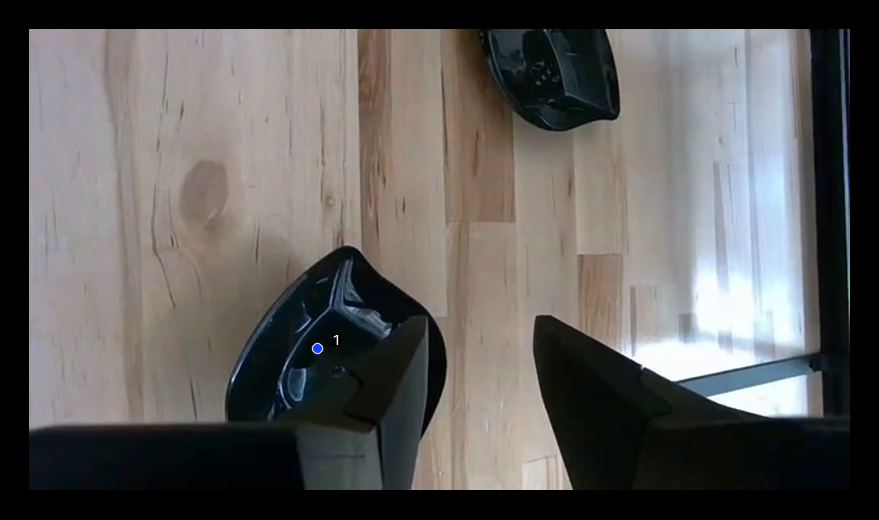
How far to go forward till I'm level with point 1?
Close to 6.1cm.
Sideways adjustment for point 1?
About 6.8cm to the left.
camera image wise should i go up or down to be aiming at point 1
Looks like down.
